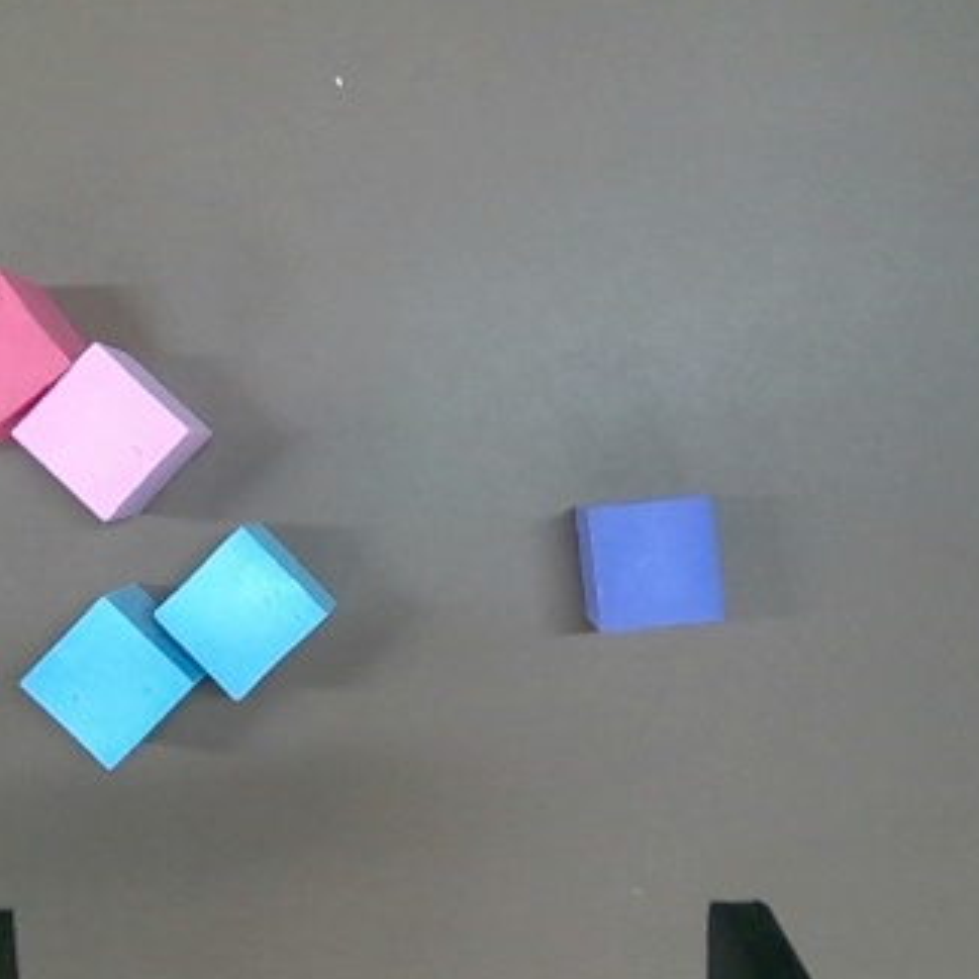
Operator: If the camera image were accidentally flipped horizontally twice, which side of the gripper would the light blue cube at (113,677) be on, right or left? Answer in JSON.
Robot: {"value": "left"}
Operator: Would shifting the gripper slightly rightward, as seen by the camera, bring it nearer to the light blue cube at (113,677)? Answer in JSON.
Robot: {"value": "no"}
